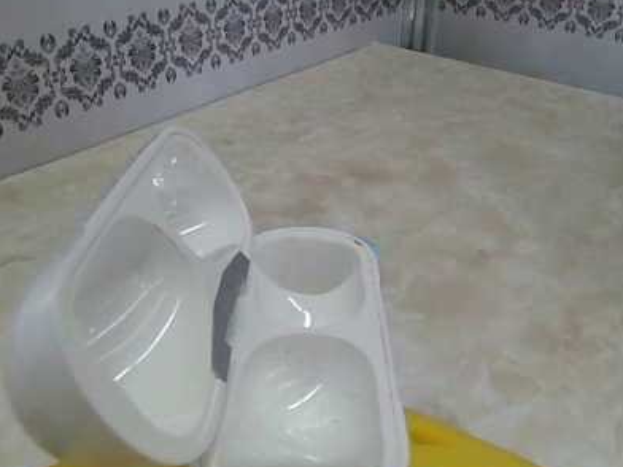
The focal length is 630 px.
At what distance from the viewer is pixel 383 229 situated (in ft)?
1.46

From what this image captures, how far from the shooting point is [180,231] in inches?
3.27

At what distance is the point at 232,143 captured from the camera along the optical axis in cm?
56.3

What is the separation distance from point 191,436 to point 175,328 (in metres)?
0.01

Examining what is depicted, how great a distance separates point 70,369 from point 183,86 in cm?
59.5

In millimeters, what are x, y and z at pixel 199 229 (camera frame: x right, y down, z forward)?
(-16, -1, 87)

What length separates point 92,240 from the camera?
0.06 meters

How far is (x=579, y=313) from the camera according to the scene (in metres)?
0.37

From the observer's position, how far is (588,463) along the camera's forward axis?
0.28 m

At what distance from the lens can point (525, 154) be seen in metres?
0.55

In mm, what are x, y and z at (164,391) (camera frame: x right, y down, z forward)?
(-15, 16, 62)

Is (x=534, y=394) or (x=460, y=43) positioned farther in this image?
(x=460, y=43)

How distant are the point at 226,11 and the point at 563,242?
397 millimetres

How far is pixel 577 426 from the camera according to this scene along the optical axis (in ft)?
0.98

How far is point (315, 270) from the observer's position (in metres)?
0.10

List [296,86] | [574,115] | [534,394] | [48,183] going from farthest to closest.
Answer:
[296,86] → [574,115] → [48,183] → [534,394]

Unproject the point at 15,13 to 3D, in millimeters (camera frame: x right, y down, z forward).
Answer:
(-225, -167, 461)

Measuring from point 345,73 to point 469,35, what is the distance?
23.0 cm

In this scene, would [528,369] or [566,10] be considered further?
[566,10]

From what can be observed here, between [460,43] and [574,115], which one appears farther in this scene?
[460,43]

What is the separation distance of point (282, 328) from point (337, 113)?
566 millimetres

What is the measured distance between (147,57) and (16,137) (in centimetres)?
14.2

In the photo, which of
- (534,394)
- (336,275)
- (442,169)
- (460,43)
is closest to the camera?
(336,275)
